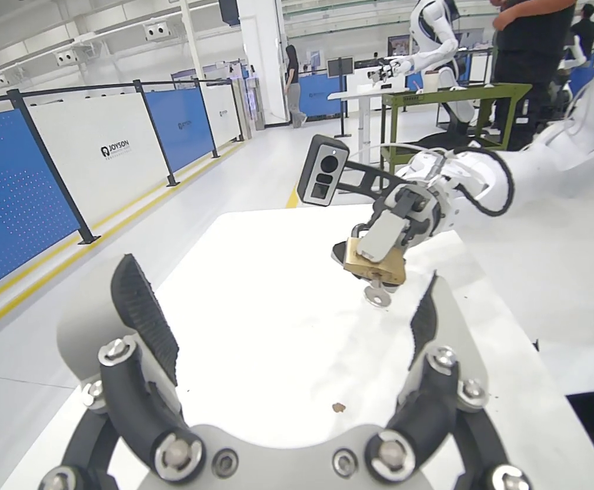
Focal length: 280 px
**Question:** I need the actual distance from the point at 227,117 to the single small brown crumb at 339,407, not the on-screen one. Report lengths in centimeters. Number only.
**Answer:** 523.6

**Question:** What's the as-the-crow-flies distance from the point at 195,476 to the lock at 382,272 in centimeters? Number only.
**Answer:** 17.1

**Question:** Can you tell how far the point at 182,144 is from the camera in centimeters? Number only.
**Answer:** 364.8

